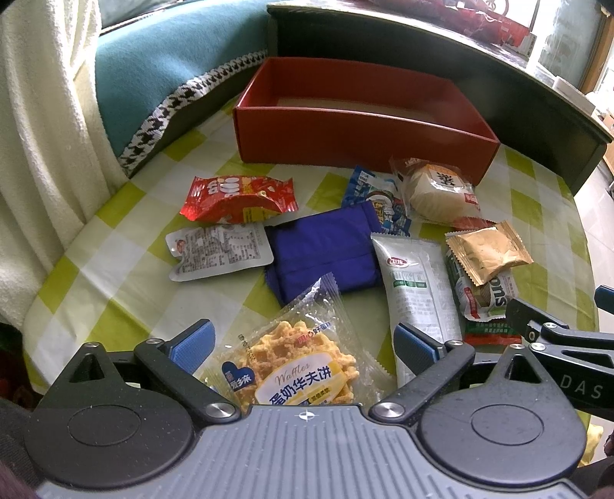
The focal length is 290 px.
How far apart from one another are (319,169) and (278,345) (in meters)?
0.194

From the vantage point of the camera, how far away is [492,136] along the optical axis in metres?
0.244

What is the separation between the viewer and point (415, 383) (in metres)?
0.071

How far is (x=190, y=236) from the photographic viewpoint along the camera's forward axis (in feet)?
0.761

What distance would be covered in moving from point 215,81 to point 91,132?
0.173 m

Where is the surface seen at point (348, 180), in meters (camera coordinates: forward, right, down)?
(0.289, 0.045, -0.081)

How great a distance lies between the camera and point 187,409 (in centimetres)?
6.1

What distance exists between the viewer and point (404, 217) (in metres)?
0.256

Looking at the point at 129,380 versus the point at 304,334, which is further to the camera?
the point at 304,334

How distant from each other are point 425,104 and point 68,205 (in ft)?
1.629

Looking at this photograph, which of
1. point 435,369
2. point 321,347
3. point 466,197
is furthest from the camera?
point 466,197

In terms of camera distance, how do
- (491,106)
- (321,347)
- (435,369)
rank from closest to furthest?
1. (435,369)
2. (321,347)
3. (491,106)

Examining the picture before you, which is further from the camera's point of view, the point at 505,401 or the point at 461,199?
the point at 461,199

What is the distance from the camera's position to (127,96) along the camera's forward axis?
0.681ft

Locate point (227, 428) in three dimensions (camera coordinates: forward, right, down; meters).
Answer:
(0.054, -0.017, 0.038)

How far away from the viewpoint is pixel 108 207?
258 mm

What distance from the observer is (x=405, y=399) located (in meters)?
0.064

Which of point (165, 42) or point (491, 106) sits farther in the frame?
point (491, 106)

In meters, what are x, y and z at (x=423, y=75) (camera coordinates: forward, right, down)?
(0.339, 0.177, -0.274)

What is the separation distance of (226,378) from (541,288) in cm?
30.7

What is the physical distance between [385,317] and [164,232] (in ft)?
0.691

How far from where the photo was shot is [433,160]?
272 millimetres

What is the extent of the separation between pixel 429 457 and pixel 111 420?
0.070m
